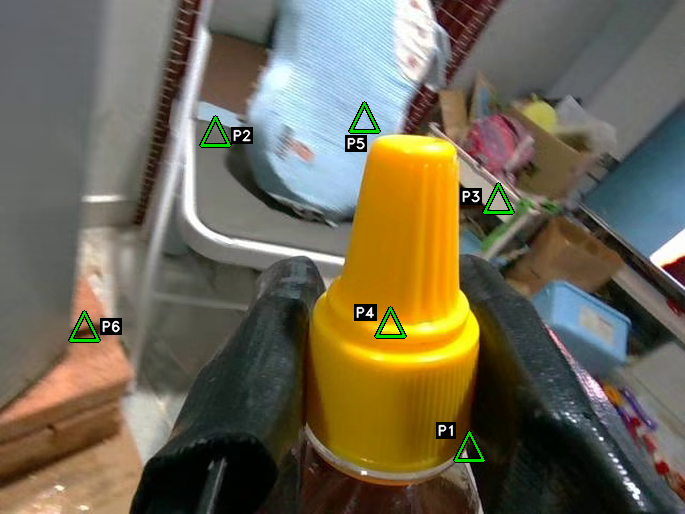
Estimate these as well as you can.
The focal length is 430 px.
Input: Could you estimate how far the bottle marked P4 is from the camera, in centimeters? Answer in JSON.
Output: {"answer_cm": 6.4}
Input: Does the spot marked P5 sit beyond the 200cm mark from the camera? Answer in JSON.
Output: {"answer": false}
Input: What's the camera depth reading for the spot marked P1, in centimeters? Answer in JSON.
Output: {"answer_cm": 7.6}
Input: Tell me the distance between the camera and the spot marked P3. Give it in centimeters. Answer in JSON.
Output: {"answer_cm": 139.7}
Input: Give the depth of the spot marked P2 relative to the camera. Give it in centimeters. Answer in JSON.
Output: {"answer_cm": 79.4}
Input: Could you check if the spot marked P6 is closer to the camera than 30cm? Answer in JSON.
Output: {"answer": false}
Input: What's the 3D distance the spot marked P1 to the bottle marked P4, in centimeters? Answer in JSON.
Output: {"answer_cm": 3.1}
